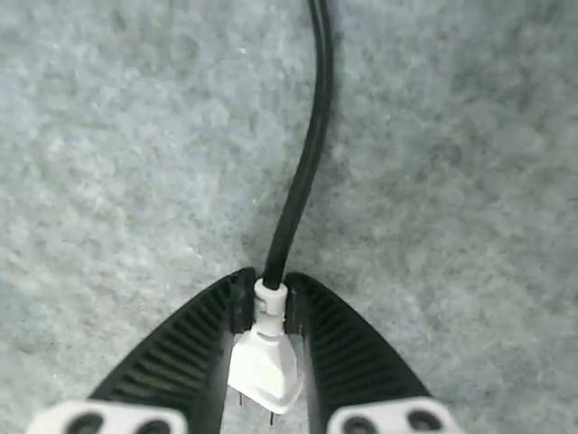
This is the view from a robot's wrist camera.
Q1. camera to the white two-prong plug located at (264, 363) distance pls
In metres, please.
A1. 0.124 metres

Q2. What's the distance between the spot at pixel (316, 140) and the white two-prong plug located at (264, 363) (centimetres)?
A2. 6.9 centimetres

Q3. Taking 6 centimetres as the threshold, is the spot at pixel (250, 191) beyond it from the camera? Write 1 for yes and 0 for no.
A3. 1

